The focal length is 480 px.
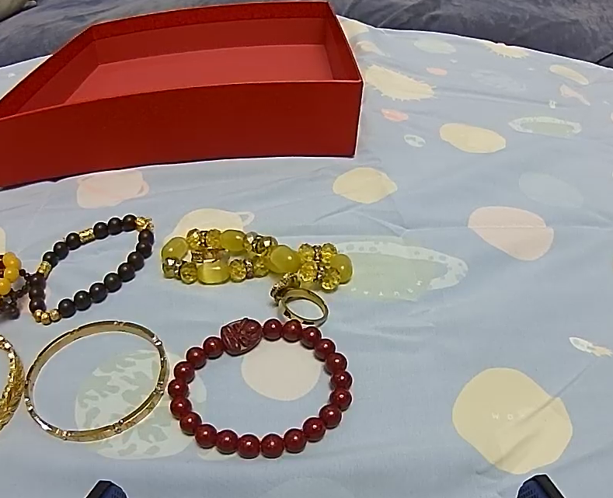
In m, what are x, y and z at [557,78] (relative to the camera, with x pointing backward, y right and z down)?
(-0.452, 0.264, -0.200)

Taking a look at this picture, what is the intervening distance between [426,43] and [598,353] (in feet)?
1.37

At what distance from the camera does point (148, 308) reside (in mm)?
197

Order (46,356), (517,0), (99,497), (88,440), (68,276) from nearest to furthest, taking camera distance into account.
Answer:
(99,497)
(88,440)
(46,356)
(68,276)
(517,0)

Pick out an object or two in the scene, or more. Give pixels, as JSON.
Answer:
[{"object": "dark red bead bracelet", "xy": [259, 388]}, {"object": "ring", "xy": [306, 306]}, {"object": "yellow crystal bracelet", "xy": [255, 259]}]

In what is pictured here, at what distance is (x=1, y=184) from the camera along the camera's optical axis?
276 millimetres

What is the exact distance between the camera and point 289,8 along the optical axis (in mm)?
436

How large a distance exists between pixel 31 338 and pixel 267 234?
0.12 metres

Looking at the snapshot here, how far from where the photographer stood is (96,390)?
0.543 ft

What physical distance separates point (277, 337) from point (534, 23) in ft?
3.41

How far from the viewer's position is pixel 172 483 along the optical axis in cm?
13.8

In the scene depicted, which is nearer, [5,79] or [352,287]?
[352,287]

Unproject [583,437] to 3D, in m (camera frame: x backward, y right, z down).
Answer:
(-0.147, 0.104, 0.065)

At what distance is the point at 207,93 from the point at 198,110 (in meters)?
0.01

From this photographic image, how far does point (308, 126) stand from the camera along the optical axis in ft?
0.89

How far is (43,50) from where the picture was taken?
87.4cm

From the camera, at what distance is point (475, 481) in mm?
137

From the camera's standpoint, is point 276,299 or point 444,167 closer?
point 276,299
